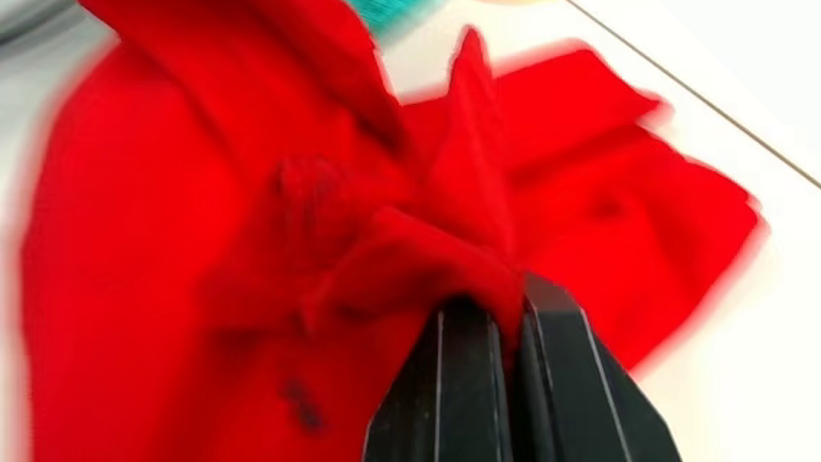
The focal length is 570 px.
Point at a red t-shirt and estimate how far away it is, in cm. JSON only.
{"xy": [216, 327], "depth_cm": 16.1}
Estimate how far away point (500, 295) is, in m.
0.07
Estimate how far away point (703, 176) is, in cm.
21.0
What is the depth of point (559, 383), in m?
0.07
